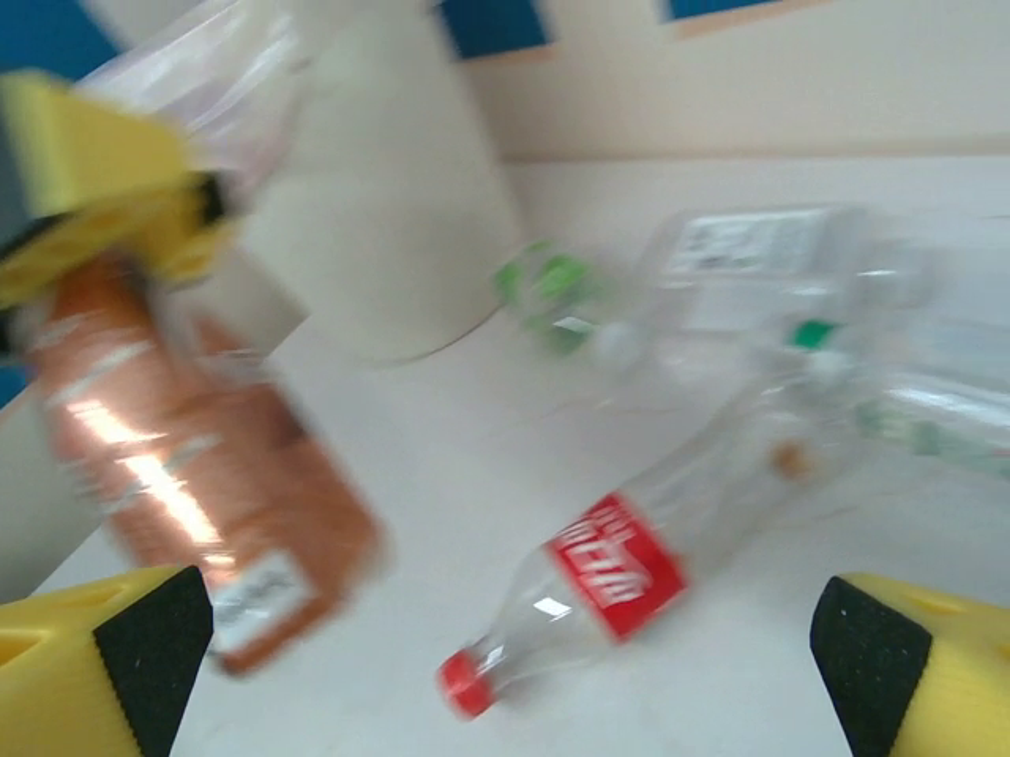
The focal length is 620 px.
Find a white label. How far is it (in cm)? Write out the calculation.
Pixel: (272, 590)
Edges: (236, 580), (271, 629)
Apparent size = sqrt((271 - 236)^2 + (629 - 580)^2) = 60 px
Physical size ≈ 1.4 cm
Depth = focal length * physical size / apparent size = 620 * 1.4 / 60 = 14.5 cm
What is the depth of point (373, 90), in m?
0.42
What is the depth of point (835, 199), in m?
0.47
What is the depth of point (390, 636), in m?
0.38
